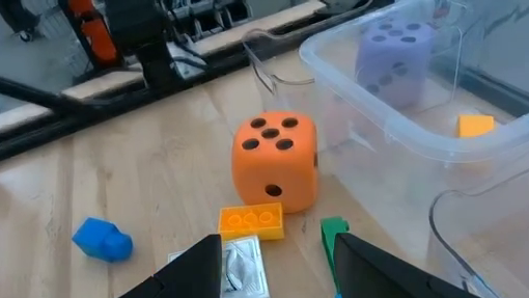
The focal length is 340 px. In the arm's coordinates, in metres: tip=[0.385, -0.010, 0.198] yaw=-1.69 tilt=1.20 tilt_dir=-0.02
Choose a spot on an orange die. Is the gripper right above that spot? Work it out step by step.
Orange die: pixel (273, 160)
Going straight down, the gripper lands: below the image
Offset right in the image: about -0.011 m
Offset up in the image: about 0.177 m
Image right, in the arm's axes = (cos(yaw), sin(yaw)) = (cos(-1.69), sin(-1.69)) = (-0.119, -0.993)
Image up, in the arm's axes = (-sin(yaw), cos(yaw)) = (0.993, -0.119)
Move = offset right * image right + offset up * image up = -0.011 * (-0.119, -0.993) + 0.177 * (0.993, -0.119) = (0.177, -0.010) m
New position = tip + move = (0.385, -0.010) + (0.177, -0.010) = (0.562, -0.020) m
Length of the move = sqrt(0.177^2 + (-0.010)^2) = 0.177 m
Lined up (within 0.02 m)? 0.177 >= 0.02, so no
